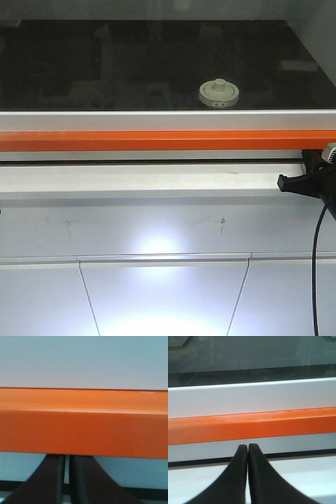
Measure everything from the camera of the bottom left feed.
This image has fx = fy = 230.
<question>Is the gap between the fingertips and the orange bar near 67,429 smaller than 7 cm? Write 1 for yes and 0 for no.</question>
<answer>1</answer>
